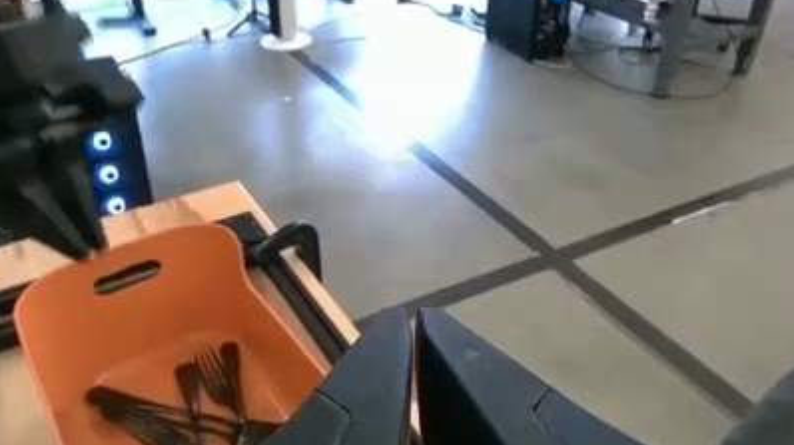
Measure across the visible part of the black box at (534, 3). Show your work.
Physical size ≈ 46.4 cm
Edges: (489, 0), (569, 7)
Apparent size = sqrt((569 - 489)^2 + (7 - 0)^2) = 80 px
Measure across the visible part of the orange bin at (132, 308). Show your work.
Physical size ≈ 19.8 cm
Edges: (45, 402), (276, 313)
Apparent size = sqrt((276 - 45)^2 + (402 - 313)^2) = 248 px
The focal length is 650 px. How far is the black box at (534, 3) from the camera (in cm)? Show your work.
Depth = focal length * physical size / apparent size = 650 * 46.4 / 80 = 377.0 cm
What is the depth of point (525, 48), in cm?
366.4
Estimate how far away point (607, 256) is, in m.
2.133
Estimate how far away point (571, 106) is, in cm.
312.4
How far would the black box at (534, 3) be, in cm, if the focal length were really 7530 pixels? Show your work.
Depth = focal length * physical size / apparent size = 7530 * 46.4 / 80 = 4367.4 cm
